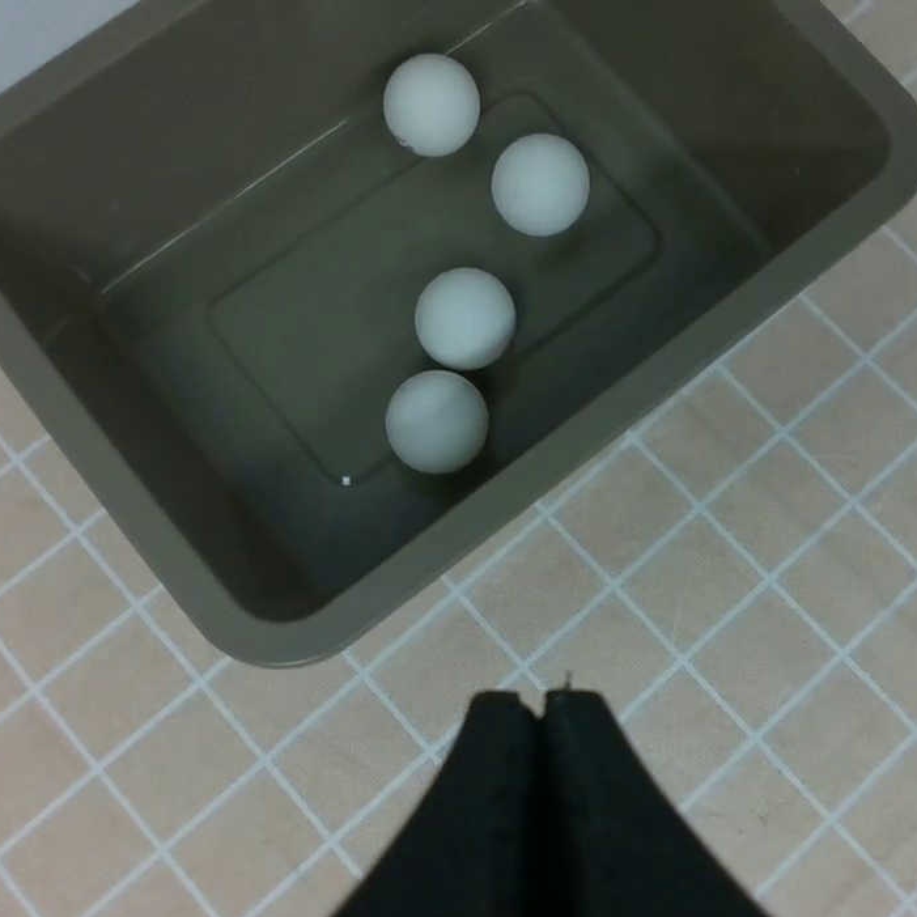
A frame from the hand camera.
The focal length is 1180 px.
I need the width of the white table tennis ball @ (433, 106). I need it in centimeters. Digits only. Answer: 4
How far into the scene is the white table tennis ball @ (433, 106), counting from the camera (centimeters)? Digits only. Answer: 47
